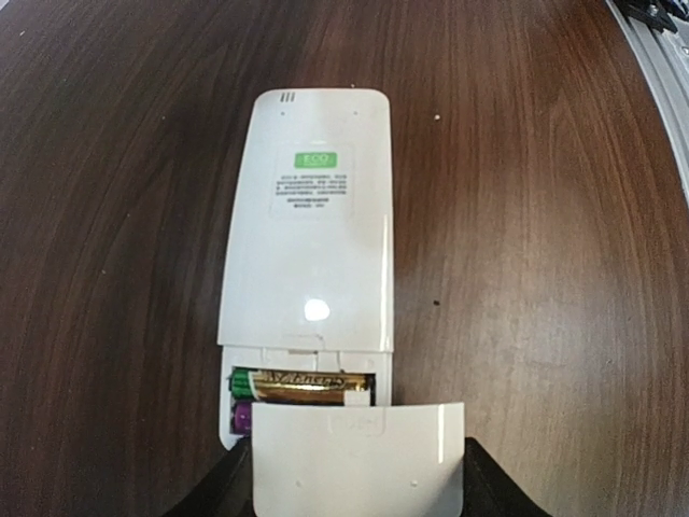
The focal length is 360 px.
When the white battery cover @ (361, 458) and the white remote control @ (307, 232) are compared by distance to the camera, the closer is the white battery cover.
The picture puts the spot at pixel (433, 330) at a depth of 124 millimeters.
Judging by eye, the spot at pixel (241, 128) is 149 millimeters from the camera.
